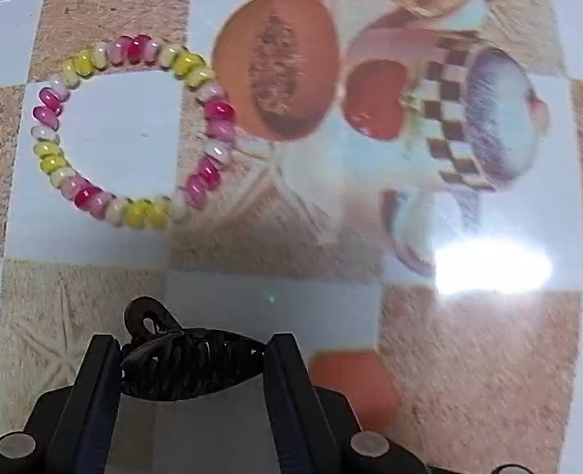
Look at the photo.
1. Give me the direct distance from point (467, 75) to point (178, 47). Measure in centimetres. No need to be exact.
~9 cm
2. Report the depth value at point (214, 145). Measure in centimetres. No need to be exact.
~15 cm
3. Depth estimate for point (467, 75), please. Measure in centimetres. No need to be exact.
~15 cm
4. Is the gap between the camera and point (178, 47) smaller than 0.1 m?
no
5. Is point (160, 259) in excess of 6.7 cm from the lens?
yes
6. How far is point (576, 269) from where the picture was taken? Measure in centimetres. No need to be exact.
~14 cm
